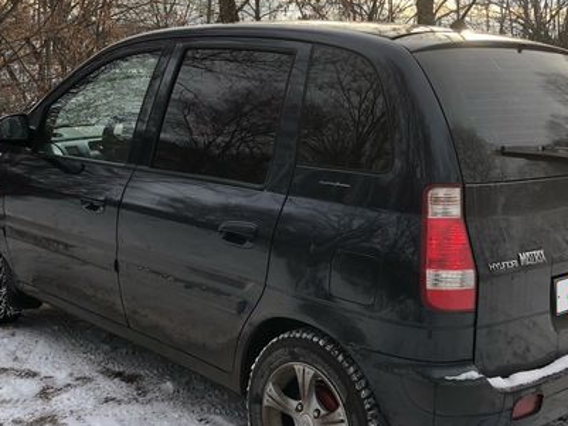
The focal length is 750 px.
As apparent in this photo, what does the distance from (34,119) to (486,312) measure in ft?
9.80

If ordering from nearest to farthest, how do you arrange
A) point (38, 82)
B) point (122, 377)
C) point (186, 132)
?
point (186, 132) → point (122, 377) → point (38, 82)

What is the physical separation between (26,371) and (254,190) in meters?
1.95

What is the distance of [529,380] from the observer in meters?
2.55

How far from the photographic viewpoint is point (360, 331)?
2.55 m

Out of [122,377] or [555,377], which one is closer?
[555,377]

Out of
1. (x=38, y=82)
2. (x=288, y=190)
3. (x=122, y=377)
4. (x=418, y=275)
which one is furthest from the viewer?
(x=38, y=82)

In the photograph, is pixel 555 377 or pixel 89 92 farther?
pixel 89 92

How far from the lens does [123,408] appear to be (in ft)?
12.0

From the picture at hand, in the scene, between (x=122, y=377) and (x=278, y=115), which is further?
(x=122, y=377)

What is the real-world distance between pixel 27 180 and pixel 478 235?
2778 mm

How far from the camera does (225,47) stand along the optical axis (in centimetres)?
335

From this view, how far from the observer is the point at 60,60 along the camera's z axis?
1320cm

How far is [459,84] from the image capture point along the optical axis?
270 cm

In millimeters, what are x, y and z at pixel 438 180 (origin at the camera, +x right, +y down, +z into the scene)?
(508, -106, 2457)

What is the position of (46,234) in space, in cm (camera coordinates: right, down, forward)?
(-130, 12, 412)

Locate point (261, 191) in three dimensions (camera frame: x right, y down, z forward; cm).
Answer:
(-9, -8, 296)

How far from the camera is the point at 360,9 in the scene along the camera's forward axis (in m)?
15.4

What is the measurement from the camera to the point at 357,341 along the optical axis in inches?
101

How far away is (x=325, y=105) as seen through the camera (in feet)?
9.34

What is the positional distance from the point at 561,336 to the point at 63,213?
2.56 metres

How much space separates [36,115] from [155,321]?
5.29 feet

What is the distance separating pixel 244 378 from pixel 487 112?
146cm
